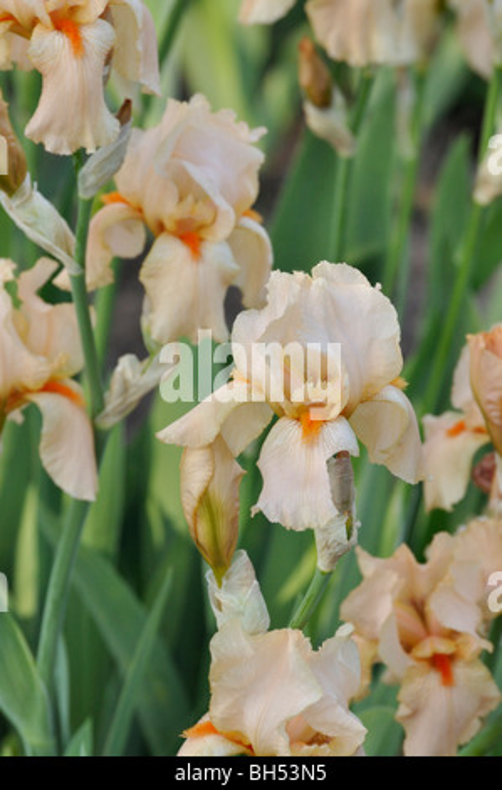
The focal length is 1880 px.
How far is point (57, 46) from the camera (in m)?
0.79
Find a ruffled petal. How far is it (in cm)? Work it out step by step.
Position in the image: (261, 684)
Opposite edges: (257, 636), (266, 755)
Size in the image = sqrt((266 - 257)^2 + (755 - 636)^2) = 119 px
Actual size ≈ 4.7 cm
Distance from the camera = focal length * actual size / size in the image = 1880 * 4.7 / 119 = 74.3 cm
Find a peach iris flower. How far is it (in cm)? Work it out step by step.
Position in the image: (311, 390)
Opposite edges: (271, 518), (351, 269)
Size in the image = sqrt((351 - 271)^2 + (518 - 269)^2) = 262 px
Actual size ≈ 10.2 cm
Distance from the camera = focal length * actual size / size in the image = 1880 * 10.2 / 262 = 73.2 cm
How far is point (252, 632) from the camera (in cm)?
76.4
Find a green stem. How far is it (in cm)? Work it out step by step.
Position in the image: (78, 508)
Opposite edges: (47, 684), (78, 155)
Size in the image = sqrt((78 - 47)^2 + (684 - 155)^2) = 530 px
Actual size ≈ 25.0 cm
Distance from the camera = focal length * actual size / size in the image = 1880 * 25.0 / 530 = 88.7 cm
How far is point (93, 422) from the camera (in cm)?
88.1
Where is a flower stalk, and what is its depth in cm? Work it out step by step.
Position in the image: (405, 202)
Opposite edges: (398, 311), (423, 69)
Size in the image = sqrt((423 - 398)^2 + (311 - 69)^2) = 243 px
Actual size ≈ 15.1 cm
Distance from the camera = focal length * actual size / size in the image = 1880 * 15.1 / 243 = 116.8 cm
